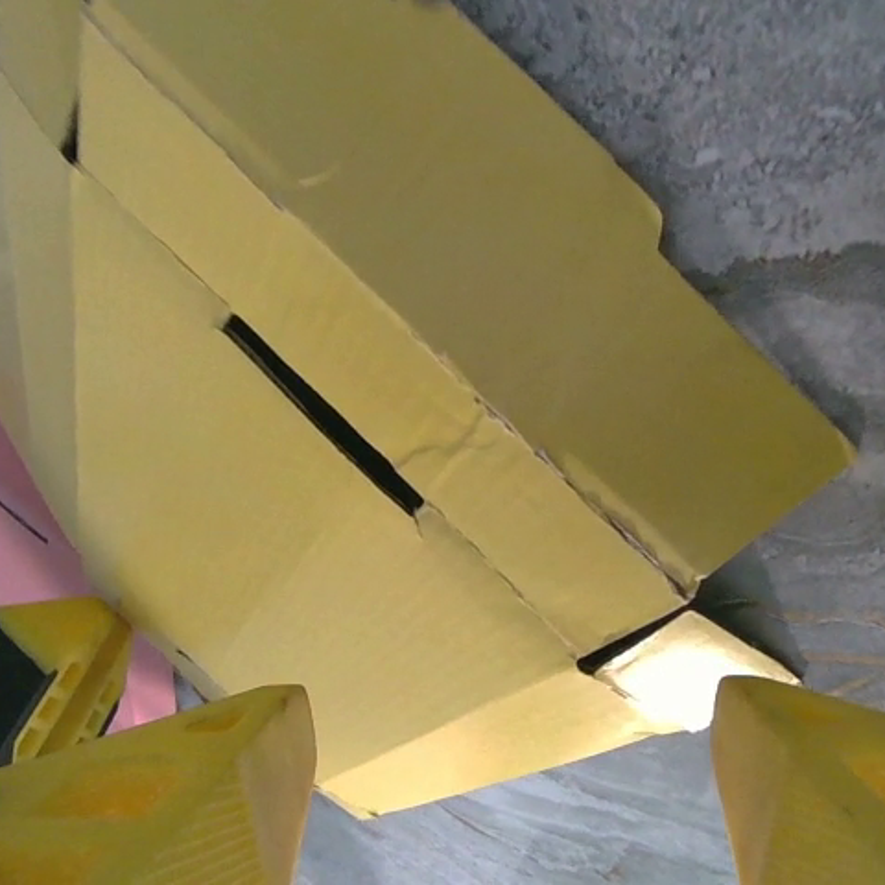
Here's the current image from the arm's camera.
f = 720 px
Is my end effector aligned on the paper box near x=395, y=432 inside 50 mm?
Yes.
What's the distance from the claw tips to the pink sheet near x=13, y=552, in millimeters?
380 mm.
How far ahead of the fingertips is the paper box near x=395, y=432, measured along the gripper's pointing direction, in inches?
1.5 in.
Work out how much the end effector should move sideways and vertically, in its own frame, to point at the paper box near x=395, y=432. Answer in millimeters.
Left by 19 mm, up by 24 mm.
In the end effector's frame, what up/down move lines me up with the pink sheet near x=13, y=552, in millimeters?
Down by 138 mm.
